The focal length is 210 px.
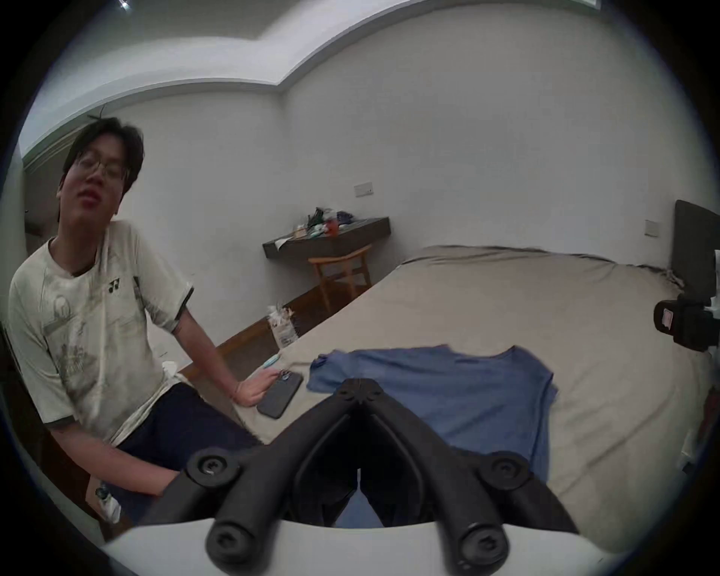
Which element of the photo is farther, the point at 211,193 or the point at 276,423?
the point at 211,193

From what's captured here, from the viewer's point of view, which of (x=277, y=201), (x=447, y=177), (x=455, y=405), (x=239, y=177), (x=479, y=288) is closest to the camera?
(x=455, y=405)

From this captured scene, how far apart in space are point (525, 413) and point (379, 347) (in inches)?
16.65

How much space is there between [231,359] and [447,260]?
176.1cm

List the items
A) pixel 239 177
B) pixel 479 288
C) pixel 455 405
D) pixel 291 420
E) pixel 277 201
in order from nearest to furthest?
pixel 455 405 → pixel 291 420 → pixel 479 288 → pixel 239 177 → pixel 277 201

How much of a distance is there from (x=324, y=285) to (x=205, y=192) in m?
1.279

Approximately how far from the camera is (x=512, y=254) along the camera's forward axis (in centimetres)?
104.9

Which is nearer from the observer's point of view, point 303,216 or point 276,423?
point 276,423

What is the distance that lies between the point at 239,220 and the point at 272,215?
33.2cm

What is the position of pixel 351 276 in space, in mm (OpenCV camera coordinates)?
(-52, -74, 1316)

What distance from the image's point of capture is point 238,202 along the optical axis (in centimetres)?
155.9

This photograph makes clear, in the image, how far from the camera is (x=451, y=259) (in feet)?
3.750

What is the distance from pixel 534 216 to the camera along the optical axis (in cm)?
95.4

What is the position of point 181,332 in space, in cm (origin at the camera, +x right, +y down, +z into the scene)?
(-44.4, 10.7, 40.1)

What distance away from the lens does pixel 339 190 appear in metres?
1.749

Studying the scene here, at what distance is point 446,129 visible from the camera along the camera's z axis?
1039 mm

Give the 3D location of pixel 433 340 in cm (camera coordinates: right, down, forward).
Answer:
(21.0, 14.9, 57.8)

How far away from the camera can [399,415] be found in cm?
7.6

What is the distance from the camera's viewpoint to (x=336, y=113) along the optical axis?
1395 mm

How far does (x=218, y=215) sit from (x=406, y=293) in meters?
1.601

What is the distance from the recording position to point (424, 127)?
1110 mm

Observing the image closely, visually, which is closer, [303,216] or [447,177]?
[447,177]

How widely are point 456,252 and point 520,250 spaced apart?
42.7cm
